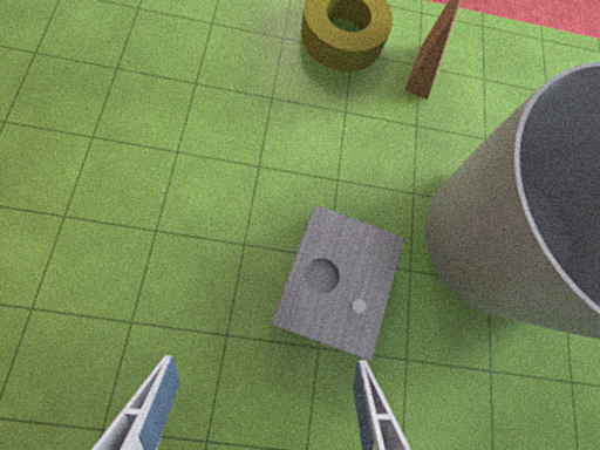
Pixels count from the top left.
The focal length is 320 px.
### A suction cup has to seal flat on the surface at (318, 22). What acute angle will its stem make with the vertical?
0 deg

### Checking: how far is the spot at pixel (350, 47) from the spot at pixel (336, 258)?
0.142 meters

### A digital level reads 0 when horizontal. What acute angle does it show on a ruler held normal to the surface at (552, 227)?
90 deg

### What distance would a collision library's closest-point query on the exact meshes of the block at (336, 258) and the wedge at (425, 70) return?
0.113 meters

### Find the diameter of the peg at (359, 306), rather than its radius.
0.007 meters

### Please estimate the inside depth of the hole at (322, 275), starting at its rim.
0.009 meters

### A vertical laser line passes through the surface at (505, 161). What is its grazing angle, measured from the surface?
4 deg

